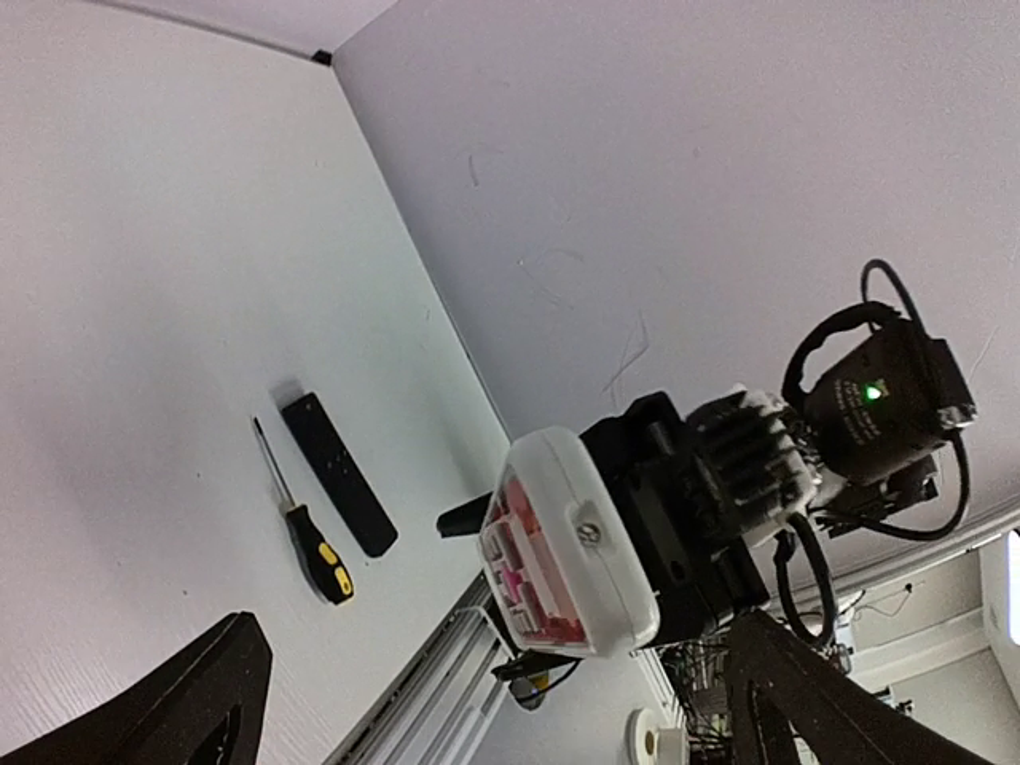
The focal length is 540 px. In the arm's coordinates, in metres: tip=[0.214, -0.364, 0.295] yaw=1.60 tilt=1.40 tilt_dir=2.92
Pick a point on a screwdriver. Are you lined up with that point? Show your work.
Screwdriver: at (324, 566)
Spot straight below the gripper: (71, 681)
Offset right in the image ≈ 0.141 m
Offset up in the image ≈ 0.146 m
Image right, in the arm's axes = (cos(yaw), sin(yaw)) = (cos(1.60), sin(1.60)) = (-0.029, 1.000)
Image up, in the arm's axes = (-sin(yaw), cos(yaw)) = (-1.000, -0.029)
Move = offset right × image right + offset up × image up = 0.141 × (-0.029, 1.000) + 0.146 × (-1.000, -0.029) = (-0.150, 0.137) m
Goal = tip + move = (0.214, -0.364) + (-0.150, 0.137) = (0.064, -0.227) m
Distance to move = √((-0.150)² + 0.137²) = 0.203 m
Lined up (within 0.02 m)? 0.203 ≥ 0.02, so no
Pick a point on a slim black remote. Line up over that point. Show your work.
Slim black remote: at (306, 418)
Spot straight below the gripper: (71, 681)
Offset right in the image ≈ 0.092 m
Offset up in the image ≈ 0.260 m
Image right, in the arm's axes = (cos(yaw), sin(yaw)) = (cos(1.60), sin(1.60)) = (-0.029, 1.000)
Image up, in the arm's axes = (-sin(yaw), cos(yaw)) = (-1.000, -0.029)
Move = offset right × image right + offset up × image up = 0.092 × (-0.029, 1.000) + 0.260 × (-1.000, -0.029) = (-0.263, 0.084) m
Goal = tip + move = (0.214, -0.364) + (-0.263, 0.084) = (-0.049, -0.280) m
Distance to move = √((-0.263)² + 0.084²) = 0.276 m
Lined up already (within 0.02 m)? 0.276 ≥ 0.02, so no
